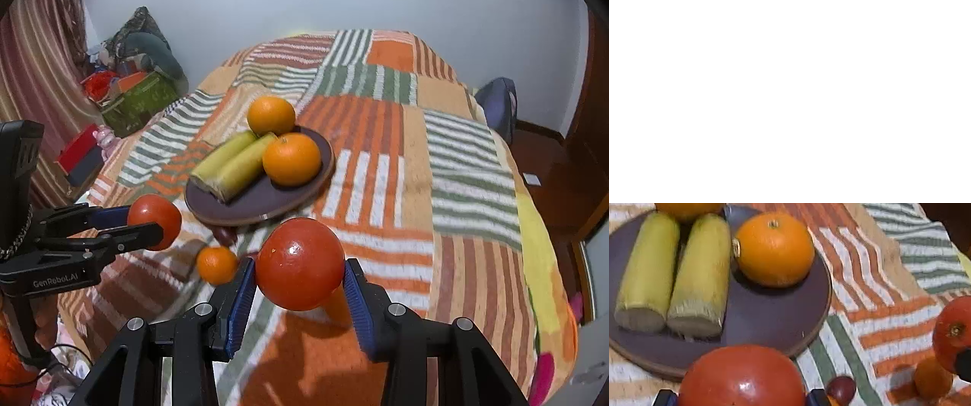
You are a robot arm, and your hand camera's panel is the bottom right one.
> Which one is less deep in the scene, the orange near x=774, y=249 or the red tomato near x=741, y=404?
the red tomato
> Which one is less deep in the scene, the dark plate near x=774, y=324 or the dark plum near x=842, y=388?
the dark plum
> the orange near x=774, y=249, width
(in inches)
2.4 inches
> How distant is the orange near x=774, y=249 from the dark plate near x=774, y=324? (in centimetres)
5.4 centimetres
